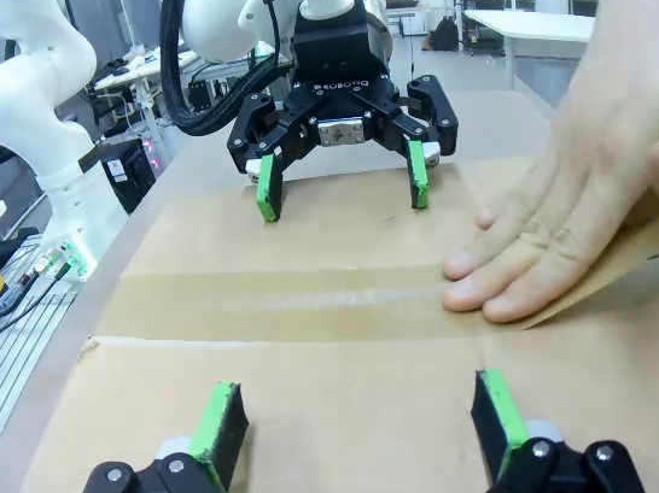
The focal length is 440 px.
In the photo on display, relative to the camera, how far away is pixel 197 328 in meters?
0.205

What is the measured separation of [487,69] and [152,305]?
3.792 metres

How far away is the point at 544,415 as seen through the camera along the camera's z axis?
0.128m

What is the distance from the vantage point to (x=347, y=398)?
16.2 centimetres

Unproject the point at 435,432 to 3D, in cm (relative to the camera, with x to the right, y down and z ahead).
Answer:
(3.8, 6.7, 14.4)

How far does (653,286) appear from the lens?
175 mm

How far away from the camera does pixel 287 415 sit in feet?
0.523

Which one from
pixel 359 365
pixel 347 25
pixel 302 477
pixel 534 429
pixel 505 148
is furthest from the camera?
pixel 505 148

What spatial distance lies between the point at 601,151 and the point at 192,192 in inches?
19.89

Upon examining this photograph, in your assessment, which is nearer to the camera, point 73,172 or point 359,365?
point 359,365

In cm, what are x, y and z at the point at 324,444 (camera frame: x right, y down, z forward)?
(-0.2, 7.2, 14.8)

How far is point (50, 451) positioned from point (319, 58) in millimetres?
275

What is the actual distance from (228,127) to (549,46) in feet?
3.480

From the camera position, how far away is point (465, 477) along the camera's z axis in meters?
0.127

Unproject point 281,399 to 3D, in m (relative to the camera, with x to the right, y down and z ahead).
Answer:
(-0.019, 0.061, 0.166)

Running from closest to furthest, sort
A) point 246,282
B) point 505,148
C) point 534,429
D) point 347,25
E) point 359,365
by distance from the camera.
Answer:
point 534,429 < point 359,365 < point 246,282 < point 347,25 < point 505,148

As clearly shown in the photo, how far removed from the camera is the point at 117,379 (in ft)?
0.604

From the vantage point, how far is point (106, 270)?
445 millimetres

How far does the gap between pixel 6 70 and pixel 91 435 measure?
0.564 metres

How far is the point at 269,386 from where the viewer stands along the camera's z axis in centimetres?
17.2

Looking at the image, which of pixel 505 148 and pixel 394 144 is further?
pixel 505 148

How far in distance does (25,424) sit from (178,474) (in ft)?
1.011

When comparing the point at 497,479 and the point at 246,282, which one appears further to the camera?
the point at 246,282
